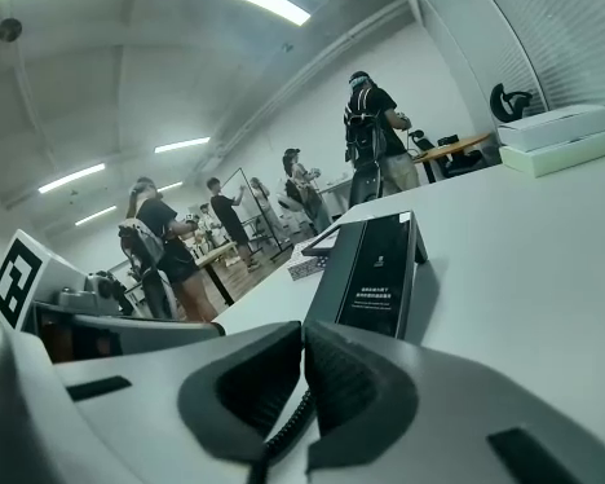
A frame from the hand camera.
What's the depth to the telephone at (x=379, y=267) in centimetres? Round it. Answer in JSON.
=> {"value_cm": 22}
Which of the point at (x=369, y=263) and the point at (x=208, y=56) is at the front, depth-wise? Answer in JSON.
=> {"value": "point at (x=369, y=263)"}
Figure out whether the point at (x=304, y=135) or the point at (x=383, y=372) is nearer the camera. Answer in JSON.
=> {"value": "point at (x=383, y=372)"}
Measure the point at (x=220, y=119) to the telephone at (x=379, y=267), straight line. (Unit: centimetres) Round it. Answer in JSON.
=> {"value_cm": 464}
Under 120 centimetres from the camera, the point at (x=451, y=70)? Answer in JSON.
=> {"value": false}
